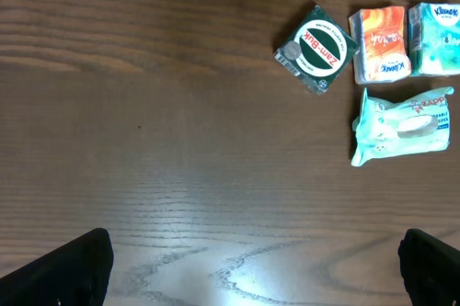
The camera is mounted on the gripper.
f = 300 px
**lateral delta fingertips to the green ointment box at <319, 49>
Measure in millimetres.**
66 mm to the right

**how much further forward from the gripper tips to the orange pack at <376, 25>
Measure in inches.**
about 9.8 in

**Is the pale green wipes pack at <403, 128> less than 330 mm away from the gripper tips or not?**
yes

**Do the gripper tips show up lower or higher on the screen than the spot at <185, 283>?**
higher

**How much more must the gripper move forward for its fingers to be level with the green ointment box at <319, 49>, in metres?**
about 0.235 m

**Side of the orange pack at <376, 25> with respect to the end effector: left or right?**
right

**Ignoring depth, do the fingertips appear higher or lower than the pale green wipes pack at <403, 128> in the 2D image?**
lower

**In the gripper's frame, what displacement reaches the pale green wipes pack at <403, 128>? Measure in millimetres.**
152 mm to the right; 49 mm down; 206 mm forward

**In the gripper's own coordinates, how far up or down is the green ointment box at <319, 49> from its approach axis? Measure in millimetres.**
24 mm up

